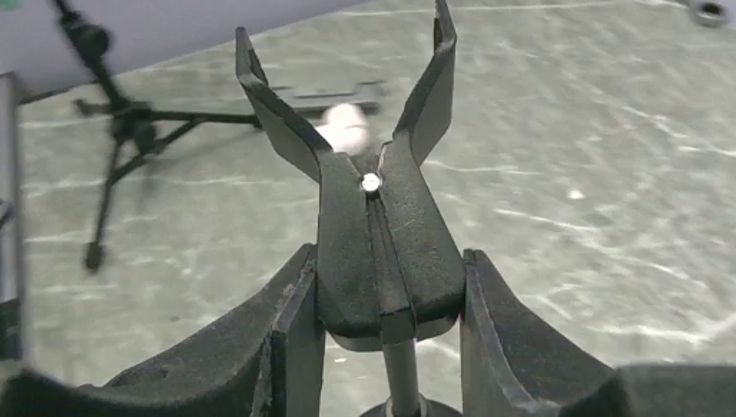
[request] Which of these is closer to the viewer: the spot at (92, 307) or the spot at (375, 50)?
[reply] the spot at (92, 307)
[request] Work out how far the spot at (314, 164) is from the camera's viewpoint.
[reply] about 155 mm
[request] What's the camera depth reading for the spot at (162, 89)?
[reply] about 630 mm
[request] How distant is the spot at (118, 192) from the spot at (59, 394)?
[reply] about 548 mm
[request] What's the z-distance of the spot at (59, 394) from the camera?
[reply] about 44 mm
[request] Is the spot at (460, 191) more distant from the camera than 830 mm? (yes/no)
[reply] no
